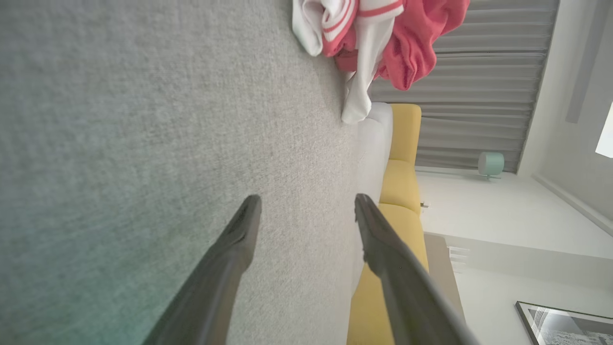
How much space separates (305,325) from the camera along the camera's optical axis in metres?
0.210

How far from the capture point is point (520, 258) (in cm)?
174.0

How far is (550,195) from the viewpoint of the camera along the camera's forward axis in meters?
2.525

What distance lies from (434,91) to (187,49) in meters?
3.796

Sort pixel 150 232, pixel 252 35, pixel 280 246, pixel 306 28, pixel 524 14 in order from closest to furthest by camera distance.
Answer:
pixel 150 232 → pixel 252 35 → pixel 306 28 → pixel 280 246 → pixel 524 14

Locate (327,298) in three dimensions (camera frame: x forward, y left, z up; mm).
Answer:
(263, -23, -129)

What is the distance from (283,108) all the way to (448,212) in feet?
8.287

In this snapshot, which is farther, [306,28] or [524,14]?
[524,14]

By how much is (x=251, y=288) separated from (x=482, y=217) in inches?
102.61

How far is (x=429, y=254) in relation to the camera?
1.682 metres

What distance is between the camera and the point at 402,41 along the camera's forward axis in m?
0.175

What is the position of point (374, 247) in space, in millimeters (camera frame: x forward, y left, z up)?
(83, -24, -23)

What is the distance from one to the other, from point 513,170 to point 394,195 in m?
2.647

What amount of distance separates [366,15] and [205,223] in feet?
0.504

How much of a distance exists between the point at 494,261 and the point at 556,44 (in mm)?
2741

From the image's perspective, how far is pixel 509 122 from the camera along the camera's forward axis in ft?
9.941

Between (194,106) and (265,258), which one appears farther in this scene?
(265,258)

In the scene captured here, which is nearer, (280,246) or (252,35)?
(252,35)

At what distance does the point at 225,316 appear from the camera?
0.215 ft

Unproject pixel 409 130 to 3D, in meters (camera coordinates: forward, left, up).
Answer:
(2.661, -1.171, 0.606)

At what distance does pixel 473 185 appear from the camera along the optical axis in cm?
286.8

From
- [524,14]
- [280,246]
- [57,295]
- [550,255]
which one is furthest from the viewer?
[524,14]

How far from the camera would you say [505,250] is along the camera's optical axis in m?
1.757
